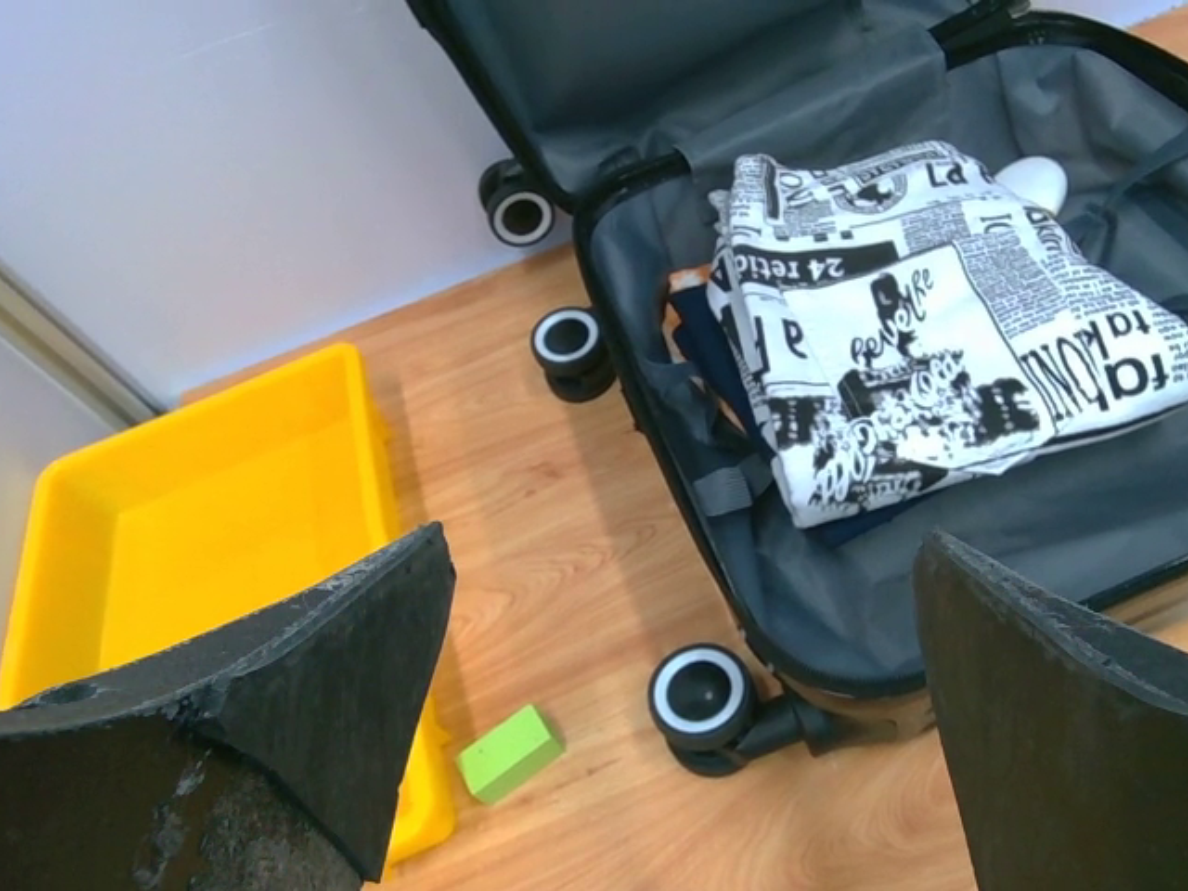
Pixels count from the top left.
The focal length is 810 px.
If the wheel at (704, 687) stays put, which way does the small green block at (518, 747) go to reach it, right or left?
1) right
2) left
1
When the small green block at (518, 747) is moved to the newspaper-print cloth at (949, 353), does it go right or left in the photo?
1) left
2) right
2
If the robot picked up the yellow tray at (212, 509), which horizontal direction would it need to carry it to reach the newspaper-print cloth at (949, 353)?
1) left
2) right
2
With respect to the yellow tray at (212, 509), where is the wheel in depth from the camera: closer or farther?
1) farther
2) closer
2
